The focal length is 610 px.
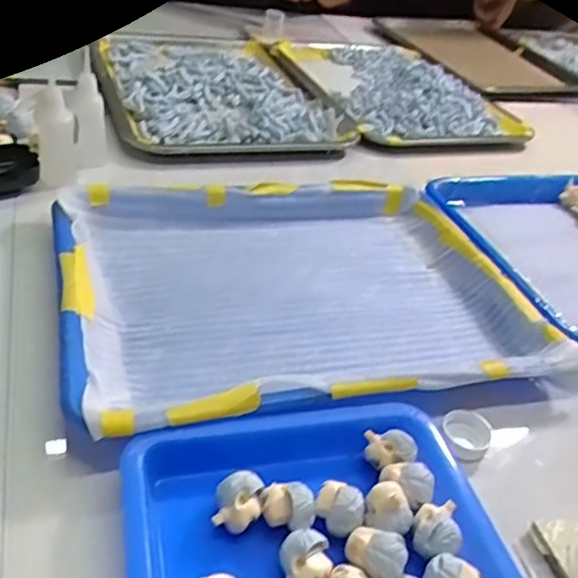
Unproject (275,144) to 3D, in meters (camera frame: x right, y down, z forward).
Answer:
(-0.015, -0.151, 0.634)

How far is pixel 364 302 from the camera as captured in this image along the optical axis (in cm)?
46.3

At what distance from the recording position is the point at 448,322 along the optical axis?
0.47 metres

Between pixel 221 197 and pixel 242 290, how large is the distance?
0.10 meters

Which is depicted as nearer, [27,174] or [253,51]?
[27,174]

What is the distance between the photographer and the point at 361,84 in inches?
33.30

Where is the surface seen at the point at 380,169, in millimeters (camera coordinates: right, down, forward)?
(103, -135, 687)

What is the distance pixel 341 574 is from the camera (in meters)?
0.27

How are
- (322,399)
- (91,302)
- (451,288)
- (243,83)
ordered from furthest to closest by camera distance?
(243,83) → (451,288) → (91,302) → (322,399)

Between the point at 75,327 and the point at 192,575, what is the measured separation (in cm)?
16.1

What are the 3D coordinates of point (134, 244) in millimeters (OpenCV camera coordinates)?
(-122, -35, 479)

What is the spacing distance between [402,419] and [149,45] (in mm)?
678

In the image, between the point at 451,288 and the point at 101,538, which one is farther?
the point at 451,288

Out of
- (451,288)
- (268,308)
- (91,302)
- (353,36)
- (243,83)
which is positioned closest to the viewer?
(91,302)

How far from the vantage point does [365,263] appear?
0.51 meters

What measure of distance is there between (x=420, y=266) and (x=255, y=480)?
27.8cm

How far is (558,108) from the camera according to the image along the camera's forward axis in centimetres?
90.6

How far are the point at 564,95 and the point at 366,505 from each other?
33.05 inches

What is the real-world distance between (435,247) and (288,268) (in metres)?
0.14

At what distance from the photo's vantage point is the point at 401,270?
1.686 feet

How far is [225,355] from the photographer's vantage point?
0.40m

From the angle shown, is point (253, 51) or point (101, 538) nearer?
point (101, 538)

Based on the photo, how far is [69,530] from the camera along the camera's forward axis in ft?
0.96
